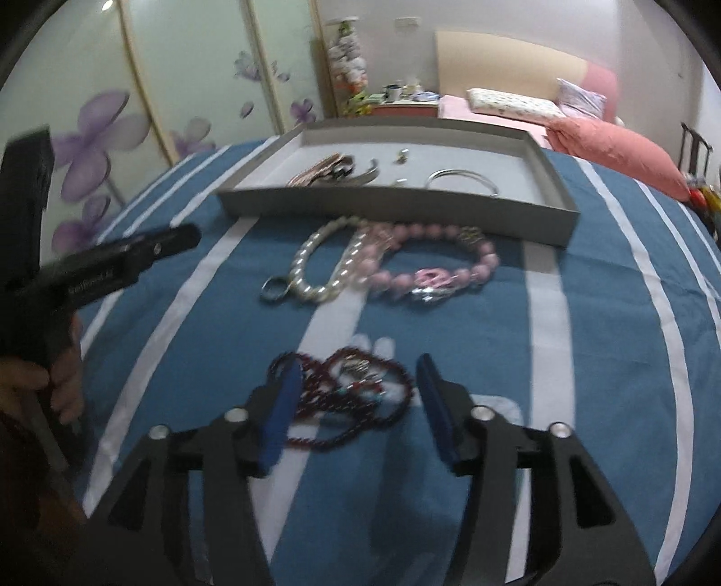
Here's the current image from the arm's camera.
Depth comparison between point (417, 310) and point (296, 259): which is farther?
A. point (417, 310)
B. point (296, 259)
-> B.
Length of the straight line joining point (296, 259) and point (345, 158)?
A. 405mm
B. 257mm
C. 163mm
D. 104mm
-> C.
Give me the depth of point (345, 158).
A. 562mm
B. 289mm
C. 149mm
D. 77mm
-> B.
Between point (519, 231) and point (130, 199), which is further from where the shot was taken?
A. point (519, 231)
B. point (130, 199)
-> B.
